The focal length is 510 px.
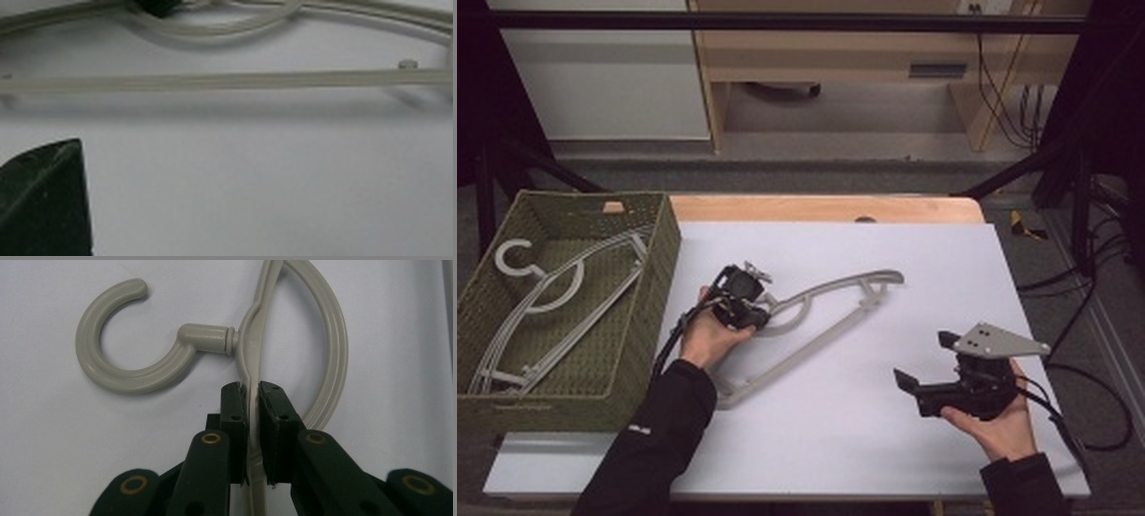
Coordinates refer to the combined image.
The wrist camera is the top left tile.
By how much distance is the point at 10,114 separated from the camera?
0.299m

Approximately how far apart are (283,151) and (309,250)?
57 mm

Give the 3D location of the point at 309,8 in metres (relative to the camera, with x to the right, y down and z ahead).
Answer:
(0.055, -0.079, 0.335)

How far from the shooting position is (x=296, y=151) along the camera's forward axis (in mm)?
258

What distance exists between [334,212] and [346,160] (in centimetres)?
3.1

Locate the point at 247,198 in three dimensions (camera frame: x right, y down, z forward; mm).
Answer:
(10, 33, 242)

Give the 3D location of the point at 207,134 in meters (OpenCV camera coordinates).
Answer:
(-0.009, 0.004, 0.272)

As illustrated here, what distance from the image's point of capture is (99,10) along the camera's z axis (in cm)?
35.1

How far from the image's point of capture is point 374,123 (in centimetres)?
26.5

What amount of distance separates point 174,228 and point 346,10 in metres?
0.184

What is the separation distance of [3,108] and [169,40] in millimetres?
105

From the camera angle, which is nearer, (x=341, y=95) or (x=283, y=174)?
(x=283, y=174)

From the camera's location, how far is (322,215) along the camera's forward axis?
23.2cm

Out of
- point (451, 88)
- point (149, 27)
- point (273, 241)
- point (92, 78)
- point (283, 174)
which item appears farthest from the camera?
point (149, 27)

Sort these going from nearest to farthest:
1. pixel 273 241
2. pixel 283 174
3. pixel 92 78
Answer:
pixel 273 241
pixel 283 174
pixel 92 78

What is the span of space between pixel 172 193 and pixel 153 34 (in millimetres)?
128

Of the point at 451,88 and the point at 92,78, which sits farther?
the point at 92,78

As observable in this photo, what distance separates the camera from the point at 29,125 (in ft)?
0.954

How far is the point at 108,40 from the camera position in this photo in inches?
13.17

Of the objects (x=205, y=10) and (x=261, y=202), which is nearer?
(x=261, y=202)

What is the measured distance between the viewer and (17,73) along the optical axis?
0.322 meters

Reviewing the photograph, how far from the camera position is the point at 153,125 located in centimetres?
28.1
